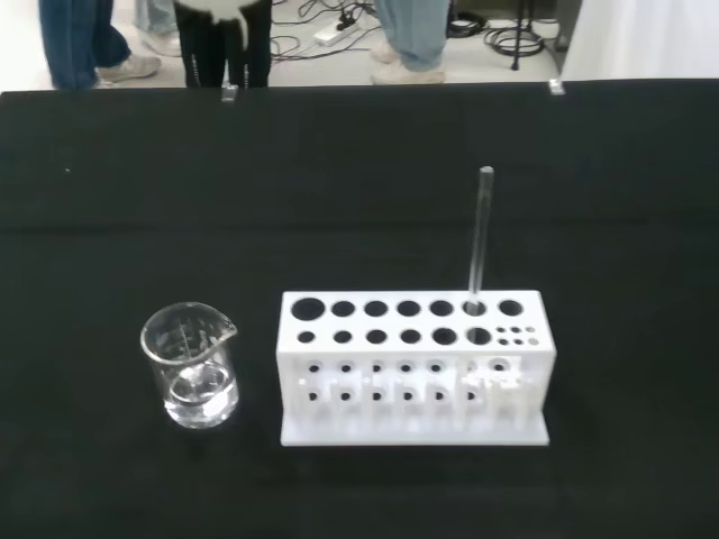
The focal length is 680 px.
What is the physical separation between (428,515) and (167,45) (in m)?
2.515

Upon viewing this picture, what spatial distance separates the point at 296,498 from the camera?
562 mm

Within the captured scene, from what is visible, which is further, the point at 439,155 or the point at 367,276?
the point at 439,155

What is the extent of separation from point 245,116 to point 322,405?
543mm

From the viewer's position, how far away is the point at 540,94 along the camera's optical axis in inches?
40.98

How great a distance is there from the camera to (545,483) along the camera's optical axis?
1.866ft

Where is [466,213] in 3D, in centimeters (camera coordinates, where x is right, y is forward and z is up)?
(12.7, 83.2, 6.9)

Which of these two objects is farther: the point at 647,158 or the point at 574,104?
the point at 574,104

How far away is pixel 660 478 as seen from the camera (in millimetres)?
571

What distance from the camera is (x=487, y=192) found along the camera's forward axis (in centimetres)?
49.3

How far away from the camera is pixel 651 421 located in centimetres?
61.2

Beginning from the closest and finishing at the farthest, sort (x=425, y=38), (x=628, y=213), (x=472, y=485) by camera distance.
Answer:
(x=472, y=485) → (x=628, y=213) → (x=425, y=38)

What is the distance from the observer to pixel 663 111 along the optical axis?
100.2 cm

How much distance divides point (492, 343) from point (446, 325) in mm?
41

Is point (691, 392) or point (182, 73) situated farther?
point (182, 73)

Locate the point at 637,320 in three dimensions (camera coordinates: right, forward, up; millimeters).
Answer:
(279, 701, -51)

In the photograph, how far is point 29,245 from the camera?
31.32 inches

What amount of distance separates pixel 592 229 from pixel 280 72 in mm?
2067

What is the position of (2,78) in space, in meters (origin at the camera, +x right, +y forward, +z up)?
(-1.281, 2.466, 0.688)

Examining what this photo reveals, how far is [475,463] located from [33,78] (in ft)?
7.953

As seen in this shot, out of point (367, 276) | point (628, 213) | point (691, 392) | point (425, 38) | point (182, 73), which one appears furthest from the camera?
point (182, 73)

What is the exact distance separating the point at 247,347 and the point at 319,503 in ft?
0.602

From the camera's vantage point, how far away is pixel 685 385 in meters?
0.640
